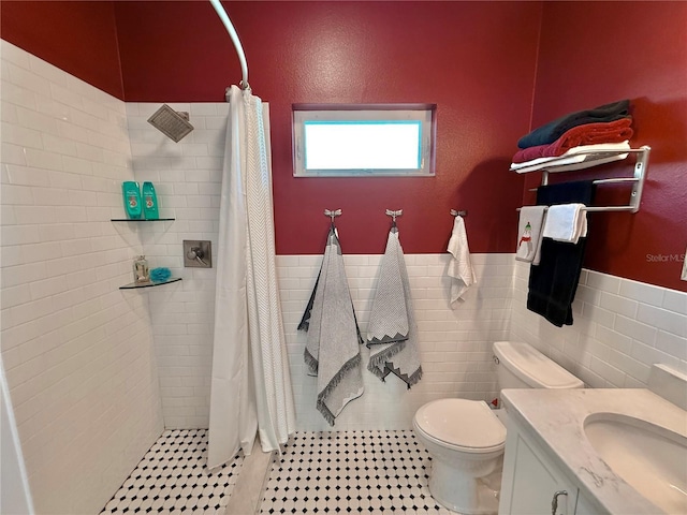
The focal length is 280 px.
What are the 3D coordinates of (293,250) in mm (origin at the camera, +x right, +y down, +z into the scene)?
(-300, -42, 1706)

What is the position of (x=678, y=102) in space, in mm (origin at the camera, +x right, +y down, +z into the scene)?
(1124, -520, 952)

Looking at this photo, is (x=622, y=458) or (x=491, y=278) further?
(x=491, y=278)

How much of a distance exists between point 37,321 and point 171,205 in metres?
0.79

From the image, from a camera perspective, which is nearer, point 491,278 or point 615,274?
point 615,274

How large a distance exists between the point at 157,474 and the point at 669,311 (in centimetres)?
247

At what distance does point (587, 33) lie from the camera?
1.28 metres

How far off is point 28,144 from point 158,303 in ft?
3.18

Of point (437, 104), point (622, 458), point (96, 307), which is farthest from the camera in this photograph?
point (437, 104)

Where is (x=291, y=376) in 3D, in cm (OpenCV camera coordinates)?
(-34, 76, 183)

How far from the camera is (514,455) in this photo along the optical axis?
969mm

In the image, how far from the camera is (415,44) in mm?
1540

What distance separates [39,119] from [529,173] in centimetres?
233

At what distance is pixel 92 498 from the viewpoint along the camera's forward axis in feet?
4.38

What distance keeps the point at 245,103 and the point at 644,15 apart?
164 cm

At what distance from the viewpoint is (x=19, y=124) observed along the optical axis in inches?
41.3

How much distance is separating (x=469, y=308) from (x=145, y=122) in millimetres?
2177

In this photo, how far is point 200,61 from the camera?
1541mm

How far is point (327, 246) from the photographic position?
1632 millimetres

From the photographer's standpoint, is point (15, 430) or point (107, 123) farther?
point (107, 123)

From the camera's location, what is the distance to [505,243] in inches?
68.0

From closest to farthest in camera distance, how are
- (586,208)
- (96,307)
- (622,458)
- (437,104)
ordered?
1. (622,458)
2. (586,208)
3. (96,307)
4. (437,104)

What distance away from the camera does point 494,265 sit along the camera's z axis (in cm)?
174
